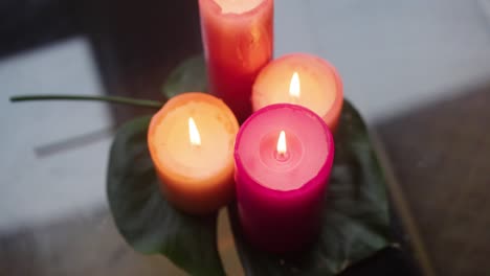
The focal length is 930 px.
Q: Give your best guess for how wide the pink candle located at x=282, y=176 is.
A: 0.066 meters
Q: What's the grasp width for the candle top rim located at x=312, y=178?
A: 0.069 meters
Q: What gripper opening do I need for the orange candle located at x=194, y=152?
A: 0.062 meters
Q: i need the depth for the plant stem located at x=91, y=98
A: 0.767 meters
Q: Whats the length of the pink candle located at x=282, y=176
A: 0.107 meters
